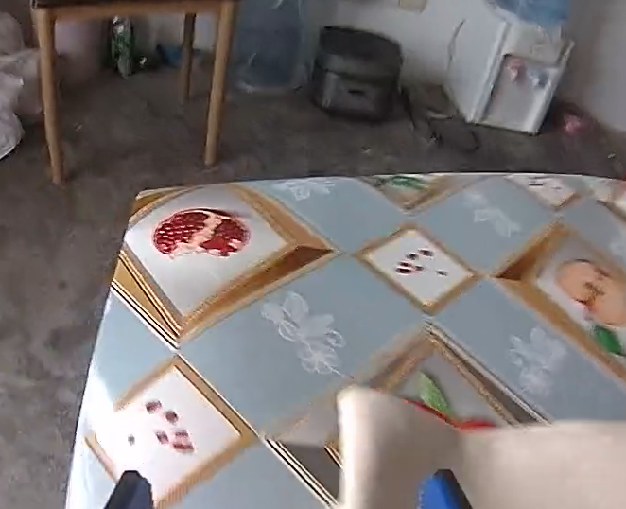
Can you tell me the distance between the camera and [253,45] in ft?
5.14

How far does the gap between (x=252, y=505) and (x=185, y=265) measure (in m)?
0.16

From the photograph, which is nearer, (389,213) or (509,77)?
(389,213)

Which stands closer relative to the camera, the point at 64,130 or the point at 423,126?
the point at 64,130

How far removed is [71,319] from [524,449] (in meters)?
0.81

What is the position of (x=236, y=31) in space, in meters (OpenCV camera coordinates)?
(-0.202, -0.626, 1.531)

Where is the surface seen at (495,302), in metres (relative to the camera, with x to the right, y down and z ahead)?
(0.123, 0.030, 0.379)

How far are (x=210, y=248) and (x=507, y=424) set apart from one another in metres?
0.21

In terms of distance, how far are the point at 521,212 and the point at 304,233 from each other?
19.9cm

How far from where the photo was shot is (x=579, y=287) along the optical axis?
0.41m

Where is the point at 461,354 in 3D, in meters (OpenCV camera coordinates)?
(0.090, 0.058, 0.336)

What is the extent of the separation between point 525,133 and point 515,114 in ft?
0.28

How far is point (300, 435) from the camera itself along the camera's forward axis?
27.2 centimetres

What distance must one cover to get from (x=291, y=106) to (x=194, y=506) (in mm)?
1454

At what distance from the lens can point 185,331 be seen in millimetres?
314

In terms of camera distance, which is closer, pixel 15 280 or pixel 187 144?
pixel 15 280

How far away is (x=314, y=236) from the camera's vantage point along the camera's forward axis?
1.298 feet

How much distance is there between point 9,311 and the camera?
87.9 cm

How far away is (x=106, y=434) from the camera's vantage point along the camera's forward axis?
0.27m

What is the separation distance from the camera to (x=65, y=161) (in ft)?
4.01

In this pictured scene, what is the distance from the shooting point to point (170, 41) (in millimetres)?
1611

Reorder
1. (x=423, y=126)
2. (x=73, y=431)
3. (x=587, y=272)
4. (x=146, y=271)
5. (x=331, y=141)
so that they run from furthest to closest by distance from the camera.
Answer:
(x=423, y=126) → (x=331, y=141) → (x=73, y=431) → (x=587, y=272) → (x=146, y=271)

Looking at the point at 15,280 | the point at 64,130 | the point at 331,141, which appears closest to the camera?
the point at 15,280
